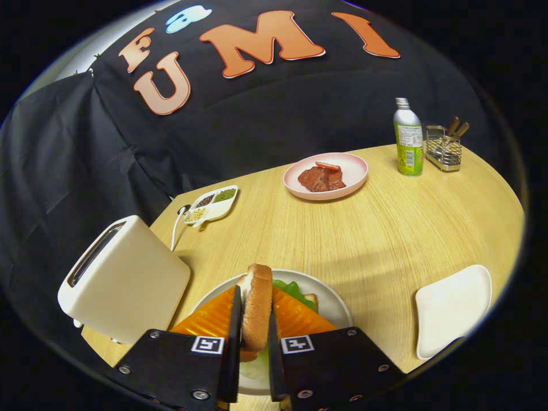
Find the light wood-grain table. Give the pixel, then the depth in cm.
<386, 240>, 25.0 centimeters

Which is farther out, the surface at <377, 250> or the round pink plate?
The round pink plate.

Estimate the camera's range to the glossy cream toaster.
Approximately 15.8 centimeters.

